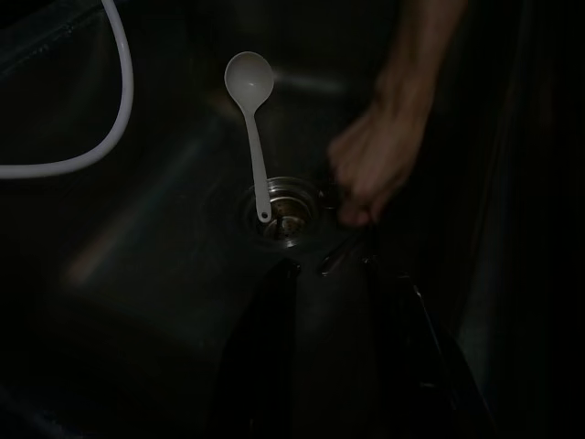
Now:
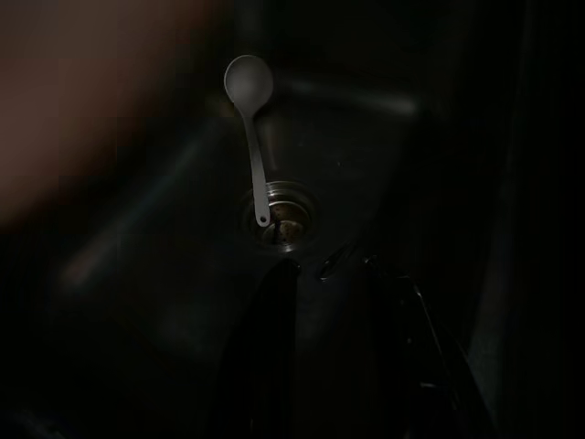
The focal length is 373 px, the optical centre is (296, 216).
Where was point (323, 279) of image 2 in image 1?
[324, 274]
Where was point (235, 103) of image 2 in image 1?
[235, 100]
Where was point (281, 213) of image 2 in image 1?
[282, 209]
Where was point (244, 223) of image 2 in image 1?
[245, 219]
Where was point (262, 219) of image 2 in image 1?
[264, 215]
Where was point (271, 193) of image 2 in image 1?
[273, 189]
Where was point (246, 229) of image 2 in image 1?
[247, 224]
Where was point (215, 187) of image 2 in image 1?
[216, 184]
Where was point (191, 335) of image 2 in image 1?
[193, 330]
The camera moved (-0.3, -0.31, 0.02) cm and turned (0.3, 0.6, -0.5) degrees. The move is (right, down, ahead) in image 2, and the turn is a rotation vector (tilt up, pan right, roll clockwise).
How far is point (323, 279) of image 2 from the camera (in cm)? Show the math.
In image 1: (324, 274)
Lens distortion: small
Corrected for the turn = (324, 274) rotated by (-0.3, -0.6, 0.5) degrees = (320, 276)
Shift in x = 320 − 323 = -3 px, too small to triangulate
Depth by eye ≈ 37.8 cm
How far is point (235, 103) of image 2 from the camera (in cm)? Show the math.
In image 1: (235, 100)
Lens distortion: small
Corrected for the turn = (235, 100) rotated by (-0.3, -0.6, 0.5) degrees = (232, 101)
Shift in x = 232 − 235 = -3 px, too small to triangulate
Depth by eye ≈ 51.0 cm
